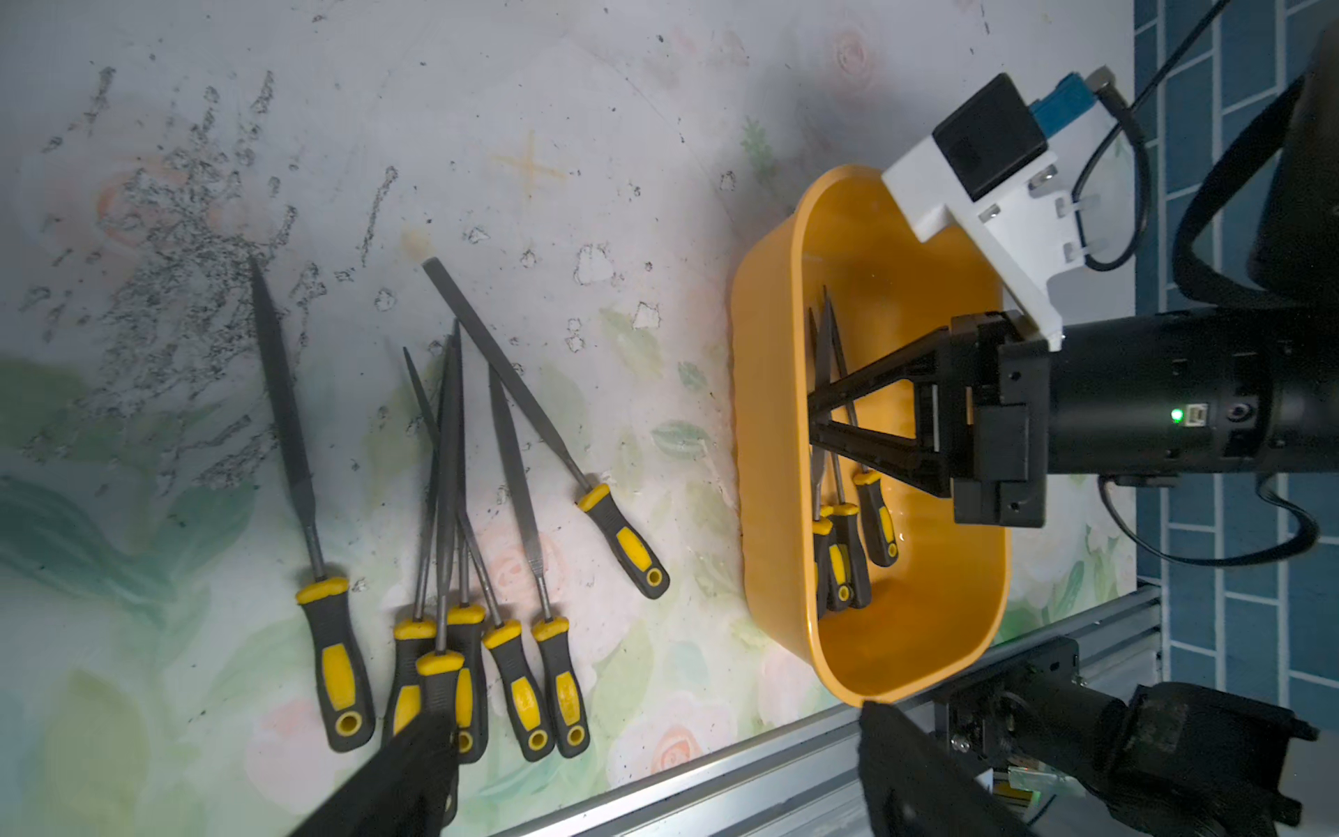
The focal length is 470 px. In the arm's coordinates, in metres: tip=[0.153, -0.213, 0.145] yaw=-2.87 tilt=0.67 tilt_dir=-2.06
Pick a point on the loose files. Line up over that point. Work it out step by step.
Loose files: at (464, 579)
Where the gripper would land: (515, 556)
Offset right in the picture ≈ -0.022 m
Offset up in the picture ≈ -0.006 m
Picture right, in the arm's axes = (cos(yaw), sin(yaw)) = (cos(-2.87), sin(-2.87)) = (-0.963, -0.268)
Picture up, in the arm's axes = (-sin(yaw), cos(yaw)) = (0.268, -0.963)
Move = offset right · picture right + offset up · picture up = -0.022 · (-0.963, -0.268) + (-0.006) · (0.268, -0.963) = (0.020, 0.012) m
Goal = tip + move = (0.153, -0.213) + (0.020, 0.012) = (0.173, -0.201) m
Length of the move = √(0.020² + 0.012²) = 0.023 m
Lined up before moving (within 0.02 m)? 0.023 ≥ 0.02, so no
